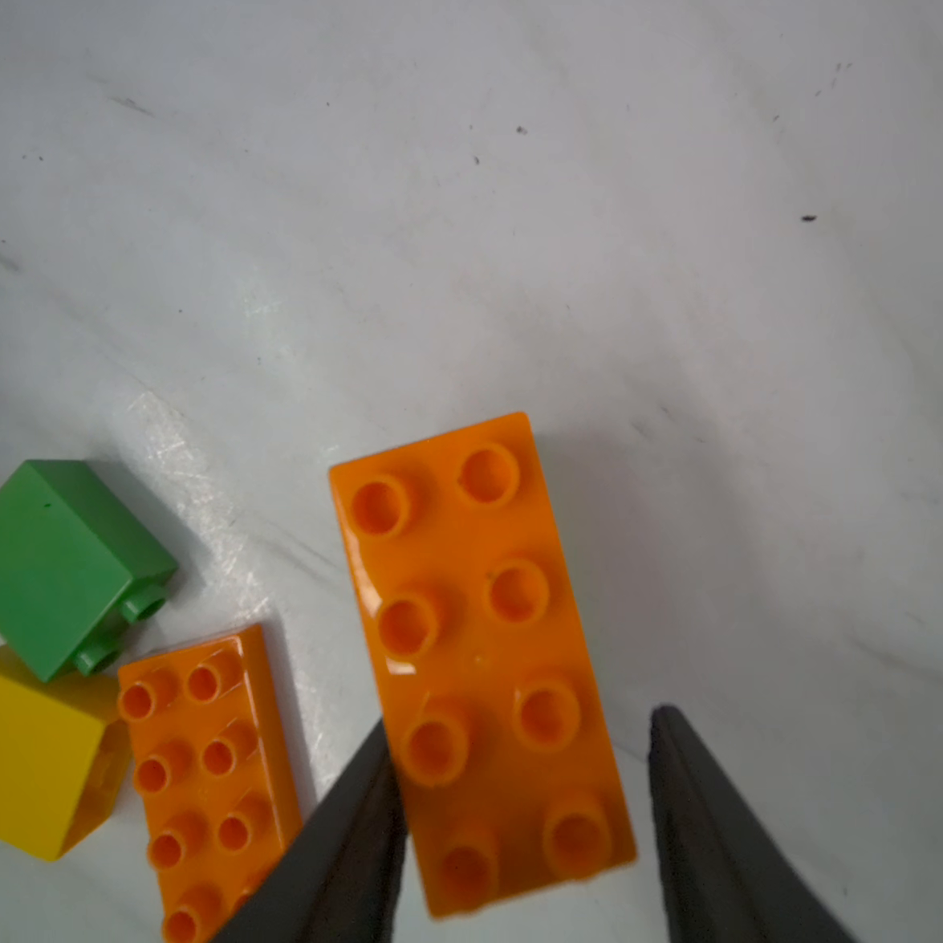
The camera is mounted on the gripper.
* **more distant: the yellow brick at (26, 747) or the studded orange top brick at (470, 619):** the yellow brick
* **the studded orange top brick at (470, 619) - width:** 3.0 centimeters
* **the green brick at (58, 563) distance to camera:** 12.4 centimeters
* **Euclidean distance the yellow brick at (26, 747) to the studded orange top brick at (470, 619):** 12.3 centimeters
